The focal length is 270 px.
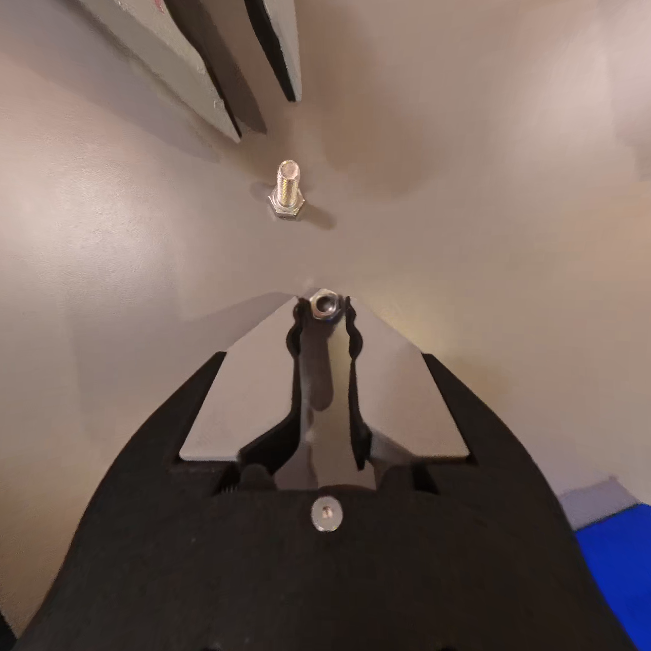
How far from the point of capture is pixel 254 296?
0.153m

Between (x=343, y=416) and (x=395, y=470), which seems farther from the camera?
(x=343, y=416)

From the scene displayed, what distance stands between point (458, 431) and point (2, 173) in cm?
22.0

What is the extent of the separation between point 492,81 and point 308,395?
218 mm

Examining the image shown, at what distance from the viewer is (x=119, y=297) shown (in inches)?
5.59

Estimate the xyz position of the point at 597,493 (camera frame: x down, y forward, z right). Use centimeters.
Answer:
(12.4, 20.1, 20.0)

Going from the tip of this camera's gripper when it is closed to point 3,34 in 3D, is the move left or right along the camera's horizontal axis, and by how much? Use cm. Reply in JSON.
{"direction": "left", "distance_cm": 14.7}

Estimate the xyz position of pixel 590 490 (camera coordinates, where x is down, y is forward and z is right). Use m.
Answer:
(0.120, 0.199, 0.193)

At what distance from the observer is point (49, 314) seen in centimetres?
13.7

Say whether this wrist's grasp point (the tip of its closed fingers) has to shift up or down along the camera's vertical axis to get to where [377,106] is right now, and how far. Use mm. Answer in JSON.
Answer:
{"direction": "up", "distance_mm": 109}

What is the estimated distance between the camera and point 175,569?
0.043m

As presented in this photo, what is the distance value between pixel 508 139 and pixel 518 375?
0.491ft

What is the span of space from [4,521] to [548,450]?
0.326 meters

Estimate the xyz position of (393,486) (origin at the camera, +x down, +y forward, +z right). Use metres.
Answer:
(0.033, 0.057, 0.014)

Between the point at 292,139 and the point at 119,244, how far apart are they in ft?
0.349

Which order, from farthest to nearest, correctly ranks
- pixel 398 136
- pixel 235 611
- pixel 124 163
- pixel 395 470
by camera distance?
pixel 398 136, pixel 124 163, pixel 395 470, pixel 235 611

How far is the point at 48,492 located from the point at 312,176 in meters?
0.220

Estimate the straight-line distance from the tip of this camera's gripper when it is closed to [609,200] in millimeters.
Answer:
204

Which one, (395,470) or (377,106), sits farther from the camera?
(377,106)

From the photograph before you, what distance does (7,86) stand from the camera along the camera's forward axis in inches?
5.00

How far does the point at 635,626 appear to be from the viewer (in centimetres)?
14.0

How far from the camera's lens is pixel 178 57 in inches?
3.38

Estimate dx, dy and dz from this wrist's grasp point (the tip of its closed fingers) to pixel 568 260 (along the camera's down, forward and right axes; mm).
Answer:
(-29, 29, 162)

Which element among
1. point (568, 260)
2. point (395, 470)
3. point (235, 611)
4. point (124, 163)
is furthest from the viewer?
point (568, 260)

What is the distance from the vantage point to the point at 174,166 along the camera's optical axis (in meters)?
0.141

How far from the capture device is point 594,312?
0.616ft
